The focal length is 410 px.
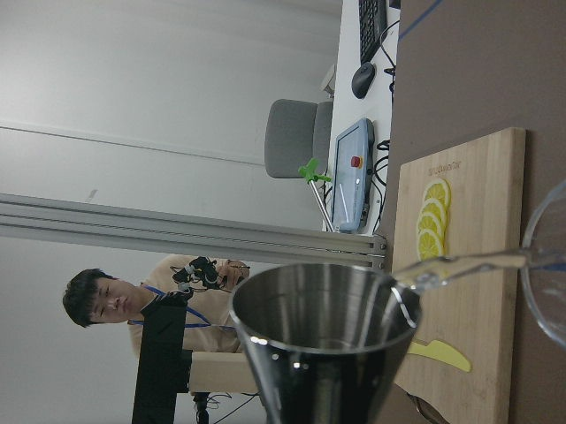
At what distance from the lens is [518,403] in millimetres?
394

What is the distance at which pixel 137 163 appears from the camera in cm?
252.7

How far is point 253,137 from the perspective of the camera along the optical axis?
2.697 meters

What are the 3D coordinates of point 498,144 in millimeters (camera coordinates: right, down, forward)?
(230, -75, 441)

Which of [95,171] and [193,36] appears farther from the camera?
[193,36]

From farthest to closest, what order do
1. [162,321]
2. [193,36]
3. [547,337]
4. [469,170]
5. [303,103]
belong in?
1. [193,36]
2. [303,103]
3. [162,321]
4. [469,170]
5. [547,337]

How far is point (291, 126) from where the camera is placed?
213.2 centimetres

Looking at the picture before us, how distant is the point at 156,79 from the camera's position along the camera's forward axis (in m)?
2.608

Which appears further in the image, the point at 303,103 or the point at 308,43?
the point at 308,43

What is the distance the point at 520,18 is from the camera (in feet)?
1.484

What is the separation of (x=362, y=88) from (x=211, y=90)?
5.647 feet

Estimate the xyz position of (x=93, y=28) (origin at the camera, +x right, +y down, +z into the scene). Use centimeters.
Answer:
(-118.9, -116.2, 256.3)

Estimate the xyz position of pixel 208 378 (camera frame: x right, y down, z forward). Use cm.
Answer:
(-22.6, 49.4, 123.5)

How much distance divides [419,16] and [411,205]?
1.083 ft

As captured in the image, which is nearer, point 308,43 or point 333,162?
point 333,162

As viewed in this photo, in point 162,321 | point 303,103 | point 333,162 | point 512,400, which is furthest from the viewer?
point 303,103

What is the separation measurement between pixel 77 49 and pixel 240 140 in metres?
1.143

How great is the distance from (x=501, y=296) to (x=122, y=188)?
7.922 ft

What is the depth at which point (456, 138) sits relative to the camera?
1.784 feet

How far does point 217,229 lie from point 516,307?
41.3 cm

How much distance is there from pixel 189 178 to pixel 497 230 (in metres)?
2.321

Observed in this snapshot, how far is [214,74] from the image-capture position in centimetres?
268.7

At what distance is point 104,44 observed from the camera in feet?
8.421
